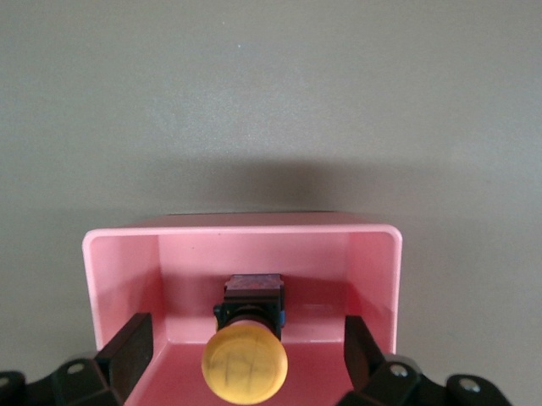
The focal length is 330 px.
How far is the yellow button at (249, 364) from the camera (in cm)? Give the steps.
True span ≈ 3.7 cm
Endpoints: (201, 364), (287, 364)
Apparent span = 287 − 201 = 86 px
Distance from the camera = focal length × true span / apparent span = 330 × 3.7 / 86 = 14.2 cm
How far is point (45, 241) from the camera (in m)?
0.217
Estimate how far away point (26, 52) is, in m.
0.199
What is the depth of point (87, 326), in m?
0.226
